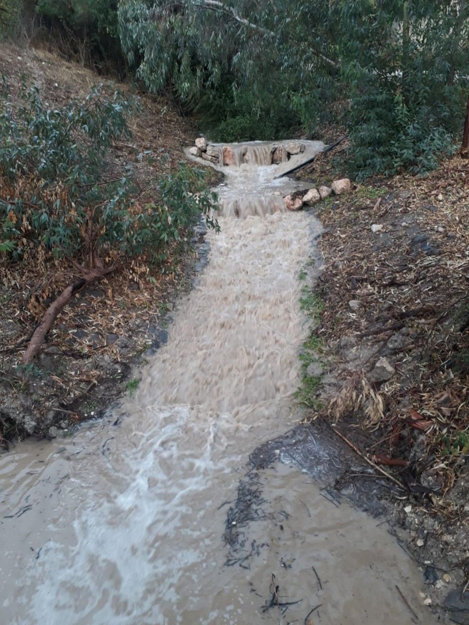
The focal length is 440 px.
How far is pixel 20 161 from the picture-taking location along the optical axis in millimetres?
5430

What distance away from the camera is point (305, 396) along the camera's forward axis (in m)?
4.61

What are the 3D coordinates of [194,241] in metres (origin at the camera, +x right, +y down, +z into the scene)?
(-0.66, -1.16, 7.30)

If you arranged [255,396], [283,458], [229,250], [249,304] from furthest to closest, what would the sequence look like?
1. [229,250]
2. [249,304]
3. [255,396]
4. [283,458]

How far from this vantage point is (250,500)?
3.65 metres

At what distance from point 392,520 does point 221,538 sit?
1.30m

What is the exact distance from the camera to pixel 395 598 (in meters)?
2.89

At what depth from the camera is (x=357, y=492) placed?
3596mm

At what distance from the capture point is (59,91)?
1116 centimetres

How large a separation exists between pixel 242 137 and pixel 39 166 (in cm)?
815

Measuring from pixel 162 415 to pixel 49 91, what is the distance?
9797 millimetres

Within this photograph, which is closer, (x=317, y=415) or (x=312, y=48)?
(x=317, y=415)

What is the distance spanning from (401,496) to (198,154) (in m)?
9.84

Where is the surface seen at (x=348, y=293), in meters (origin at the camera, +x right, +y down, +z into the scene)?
(1.42, -0.23, 5.53)

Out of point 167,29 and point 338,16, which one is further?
point 167,29

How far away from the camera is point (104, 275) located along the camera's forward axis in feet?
19.6

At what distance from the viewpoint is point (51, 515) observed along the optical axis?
11.9 feet

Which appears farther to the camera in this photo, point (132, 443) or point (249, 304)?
point (249, 304)

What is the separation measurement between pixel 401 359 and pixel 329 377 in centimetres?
76

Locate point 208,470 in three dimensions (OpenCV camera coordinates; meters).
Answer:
(-0.23, 1.43, 4.00)

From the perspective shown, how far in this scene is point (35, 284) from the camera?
5414 mm

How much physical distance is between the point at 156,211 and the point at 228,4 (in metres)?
5.05

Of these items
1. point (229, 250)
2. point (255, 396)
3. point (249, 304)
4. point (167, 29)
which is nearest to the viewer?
point (255, 396)
